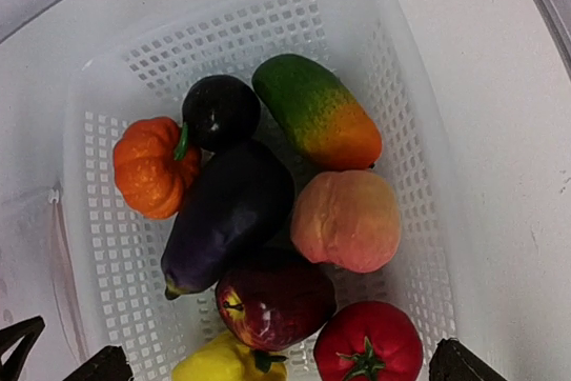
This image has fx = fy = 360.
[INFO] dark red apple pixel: (273, 302)
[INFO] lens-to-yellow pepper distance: 9.1 inches.
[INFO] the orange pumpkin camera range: 10.3 inches.
